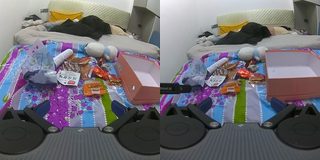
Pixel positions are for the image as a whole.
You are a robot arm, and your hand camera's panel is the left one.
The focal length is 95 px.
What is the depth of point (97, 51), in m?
0.597
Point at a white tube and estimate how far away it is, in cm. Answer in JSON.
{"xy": [63, 57], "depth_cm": 54.3}
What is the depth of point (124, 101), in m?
0.382
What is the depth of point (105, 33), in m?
1.003
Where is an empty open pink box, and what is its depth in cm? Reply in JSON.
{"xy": [153, 93], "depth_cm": 34.0}
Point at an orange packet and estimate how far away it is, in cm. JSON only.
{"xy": [94, 88], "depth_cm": 39.7}
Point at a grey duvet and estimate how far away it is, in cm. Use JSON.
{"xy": [68, 36], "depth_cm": 78.9}
